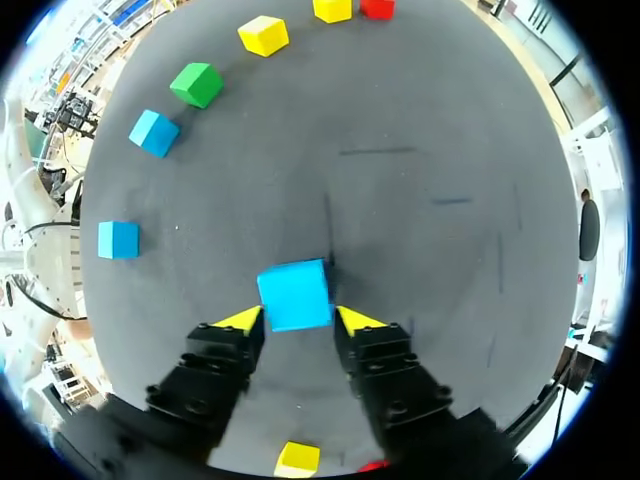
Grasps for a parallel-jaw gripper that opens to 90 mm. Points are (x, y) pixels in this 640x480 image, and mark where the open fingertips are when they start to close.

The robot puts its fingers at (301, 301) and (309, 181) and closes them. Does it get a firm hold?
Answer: No

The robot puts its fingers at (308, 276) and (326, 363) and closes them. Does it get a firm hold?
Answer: No

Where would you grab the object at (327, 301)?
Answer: [[256, 295], [352, 284]]

